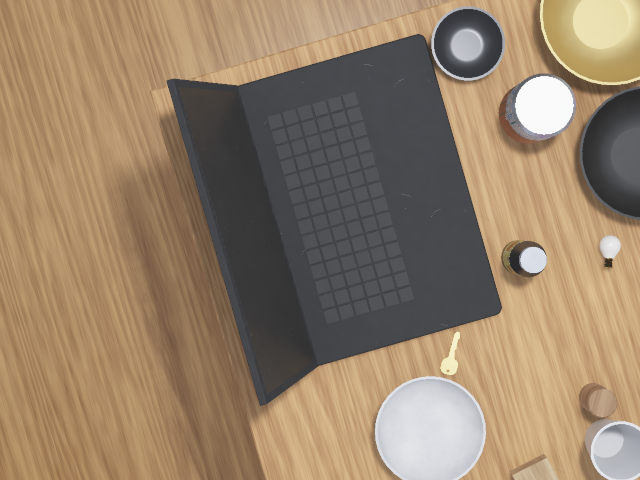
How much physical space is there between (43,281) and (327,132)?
1.039 m

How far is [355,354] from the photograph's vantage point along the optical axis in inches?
59.97

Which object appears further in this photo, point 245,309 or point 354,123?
point 354,123

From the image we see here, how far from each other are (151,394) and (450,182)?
1.056 m

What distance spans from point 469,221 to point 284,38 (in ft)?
3.151

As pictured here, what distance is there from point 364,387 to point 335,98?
0.357 m

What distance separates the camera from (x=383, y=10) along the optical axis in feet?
7.786

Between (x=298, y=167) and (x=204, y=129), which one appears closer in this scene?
(x=204, y=129)

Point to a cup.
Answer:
(614, 448)

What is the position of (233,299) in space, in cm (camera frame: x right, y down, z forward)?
(-9.1, 6.3, 131.1)

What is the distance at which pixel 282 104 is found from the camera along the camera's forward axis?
151.8cm

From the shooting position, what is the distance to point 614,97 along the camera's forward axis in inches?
58.48

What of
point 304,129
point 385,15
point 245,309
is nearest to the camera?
point 245,309

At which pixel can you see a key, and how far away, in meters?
(450, 360), 1.531 meters

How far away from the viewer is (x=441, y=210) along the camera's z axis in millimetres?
1520

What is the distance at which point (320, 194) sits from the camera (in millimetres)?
1520

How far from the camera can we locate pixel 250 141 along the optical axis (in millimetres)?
1504

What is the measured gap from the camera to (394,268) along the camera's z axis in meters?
1.520

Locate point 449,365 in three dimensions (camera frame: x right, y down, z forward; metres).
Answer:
(0.159, 0.154, 1.532)
